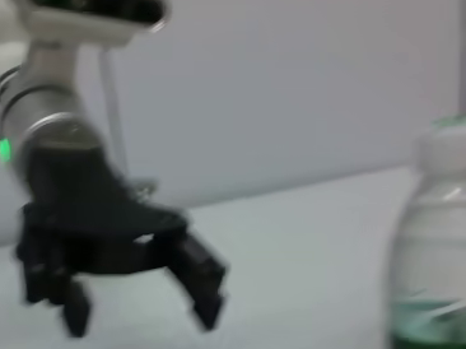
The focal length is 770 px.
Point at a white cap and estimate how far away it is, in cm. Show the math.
Pixel: (457, 145)
Endpoints: (453, 119), (457, 173)
Apparent size = √((457 - 453)² + (173 - 119)²) = 54 px
Actual size ≈ 2.4 cm
Depth = focal length · actual size / apparent size = 770 · 2.4 / 54 = 34.2 cm
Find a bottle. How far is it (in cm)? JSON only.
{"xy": [451, 275], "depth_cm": 36.3}
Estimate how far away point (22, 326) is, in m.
0.66
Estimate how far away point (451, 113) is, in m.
0.90
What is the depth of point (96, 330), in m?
0.63
